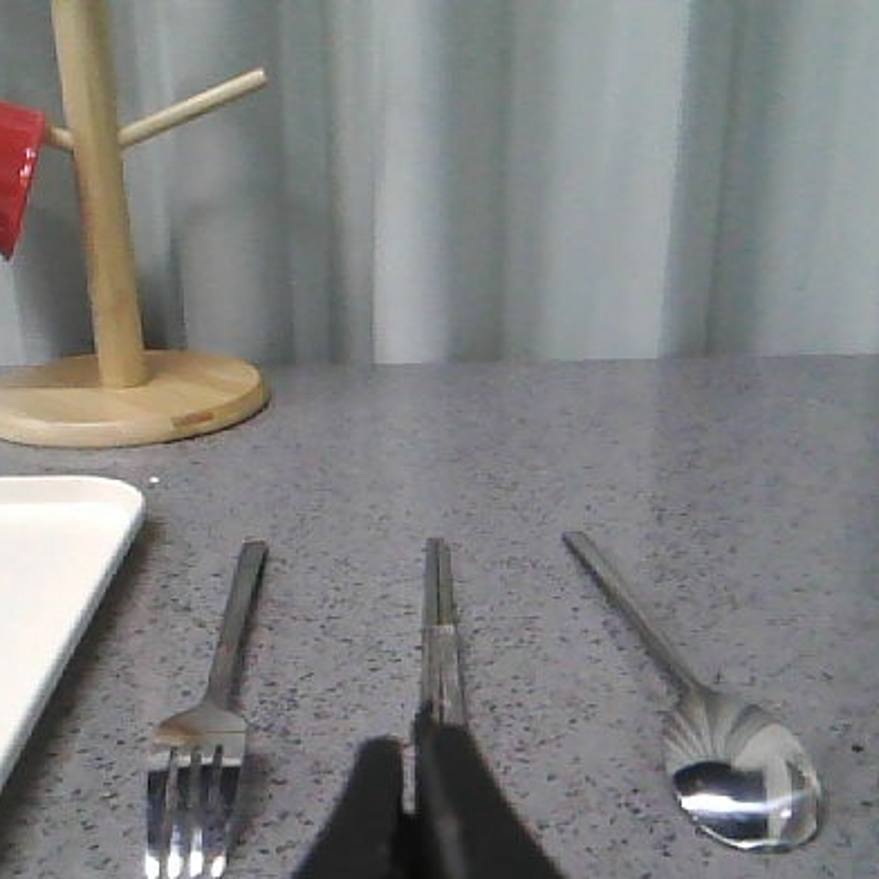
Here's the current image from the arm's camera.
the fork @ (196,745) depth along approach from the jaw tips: 5.3 inches
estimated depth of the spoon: 10.6 inches
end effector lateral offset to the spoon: right 3.2 inches
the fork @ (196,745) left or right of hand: left
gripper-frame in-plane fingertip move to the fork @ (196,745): left 2.1 inches, down 3.1 inches
